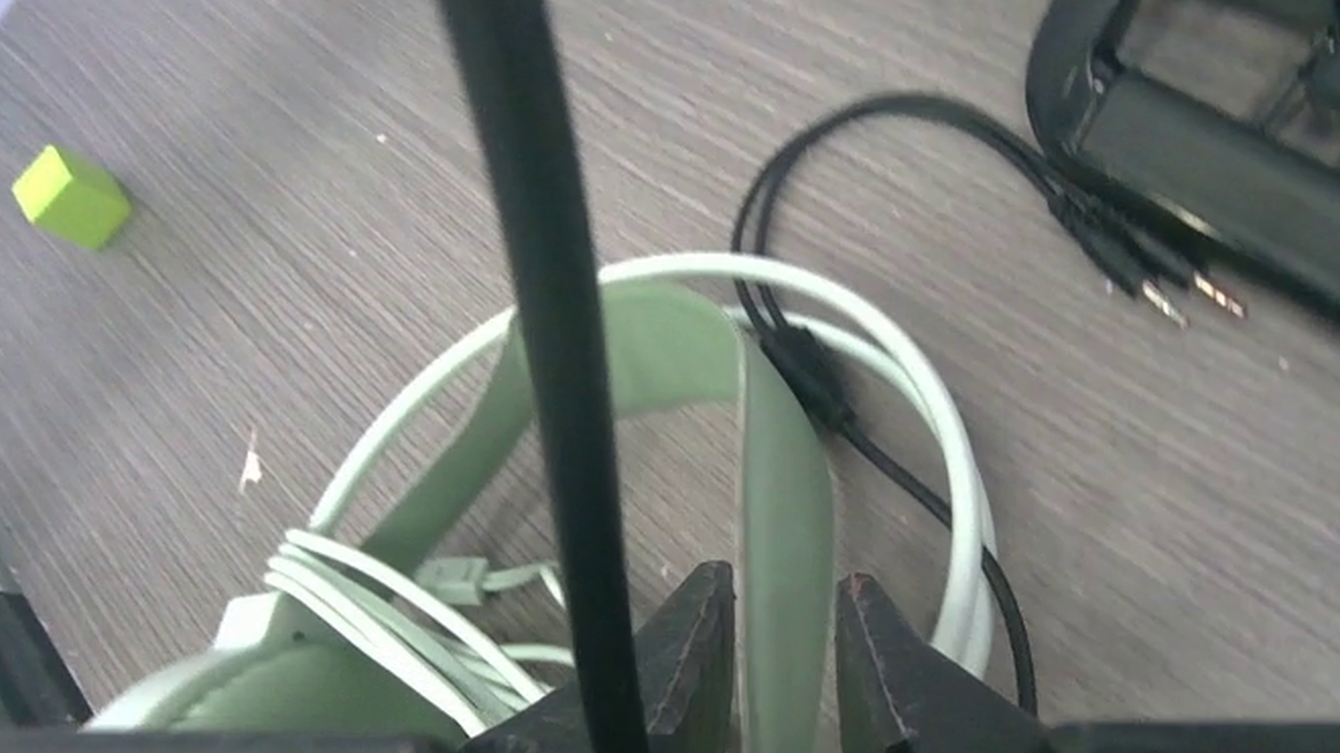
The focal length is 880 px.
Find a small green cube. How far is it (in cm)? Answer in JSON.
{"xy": [70, 195], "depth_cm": 33.9}
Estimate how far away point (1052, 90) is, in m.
0.213
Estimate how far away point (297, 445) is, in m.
0.298
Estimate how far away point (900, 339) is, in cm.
20.5
